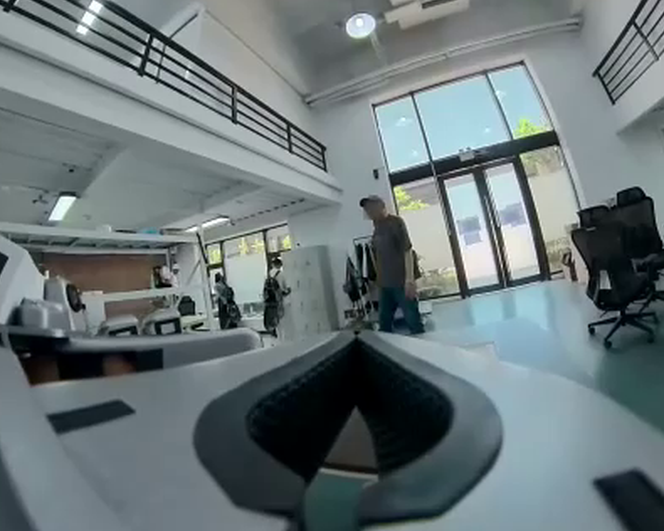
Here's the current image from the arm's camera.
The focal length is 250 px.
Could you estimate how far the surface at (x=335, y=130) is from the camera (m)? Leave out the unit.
5.05
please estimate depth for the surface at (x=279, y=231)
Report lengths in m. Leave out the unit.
5.89
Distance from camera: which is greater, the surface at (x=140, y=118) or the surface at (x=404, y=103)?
surface at (x=404, y=103)
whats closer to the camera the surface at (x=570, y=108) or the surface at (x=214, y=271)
surface at (x=570, y=108)
